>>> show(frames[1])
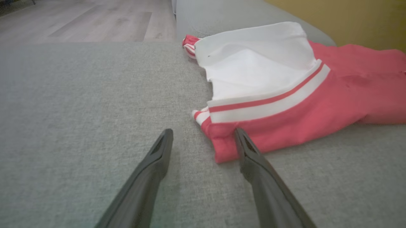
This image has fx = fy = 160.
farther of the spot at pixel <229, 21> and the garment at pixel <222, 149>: The spot at pixel <229, 21>
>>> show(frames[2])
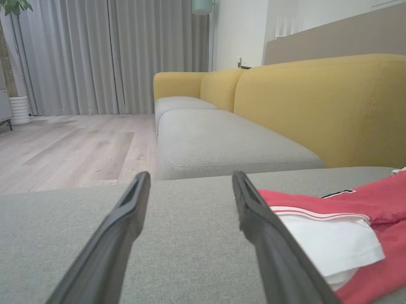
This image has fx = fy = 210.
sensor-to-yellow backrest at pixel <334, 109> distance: 0.758 m
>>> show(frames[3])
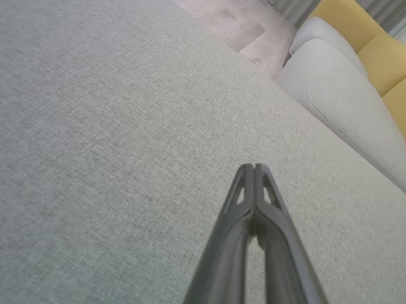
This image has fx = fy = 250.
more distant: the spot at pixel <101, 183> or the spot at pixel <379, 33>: The spot at pixel <379, 33>
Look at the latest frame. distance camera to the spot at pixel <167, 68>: 0.257 m
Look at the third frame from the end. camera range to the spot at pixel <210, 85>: 0.162 m
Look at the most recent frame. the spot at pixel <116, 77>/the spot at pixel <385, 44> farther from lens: The spot at pixel <385, 44>
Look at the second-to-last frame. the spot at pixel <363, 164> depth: 0.708 m
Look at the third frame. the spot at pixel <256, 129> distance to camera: 0.264 m
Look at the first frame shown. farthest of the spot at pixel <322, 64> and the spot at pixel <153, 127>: The spot at pixel <322, 64>
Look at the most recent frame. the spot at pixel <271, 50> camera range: 1.873 m
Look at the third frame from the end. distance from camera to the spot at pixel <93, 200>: 0.081 m
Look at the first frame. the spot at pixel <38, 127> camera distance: 0.109 m
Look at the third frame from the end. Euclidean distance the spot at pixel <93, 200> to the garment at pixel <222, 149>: 0.079 m
